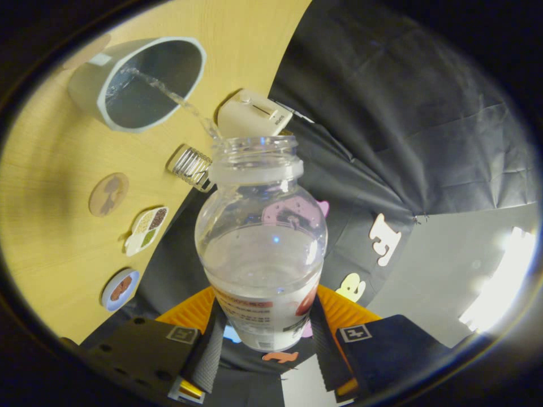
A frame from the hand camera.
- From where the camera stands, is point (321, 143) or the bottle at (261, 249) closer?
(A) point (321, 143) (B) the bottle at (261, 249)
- B
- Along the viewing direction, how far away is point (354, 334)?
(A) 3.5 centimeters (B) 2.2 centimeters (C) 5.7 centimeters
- C
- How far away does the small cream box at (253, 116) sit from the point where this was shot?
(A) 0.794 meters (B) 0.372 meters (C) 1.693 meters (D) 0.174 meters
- B
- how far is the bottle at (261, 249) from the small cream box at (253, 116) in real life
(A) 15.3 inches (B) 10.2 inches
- A
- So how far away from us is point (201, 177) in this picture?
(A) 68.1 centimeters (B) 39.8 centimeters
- B
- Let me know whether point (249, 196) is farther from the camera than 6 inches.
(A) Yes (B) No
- B
